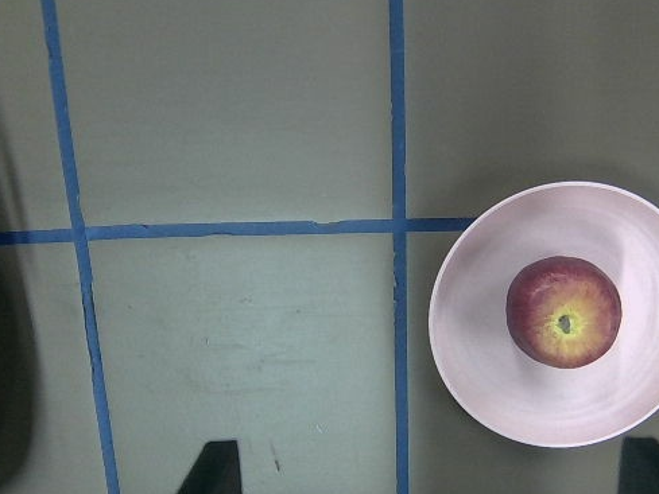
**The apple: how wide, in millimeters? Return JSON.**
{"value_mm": 74}

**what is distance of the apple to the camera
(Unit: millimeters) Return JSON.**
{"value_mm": 406}

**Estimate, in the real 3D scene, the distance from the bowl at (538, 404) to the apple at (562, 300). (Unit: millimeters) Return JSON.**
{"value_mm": 117}

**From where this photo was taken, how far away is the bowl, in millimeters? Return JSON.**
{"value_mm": 491}

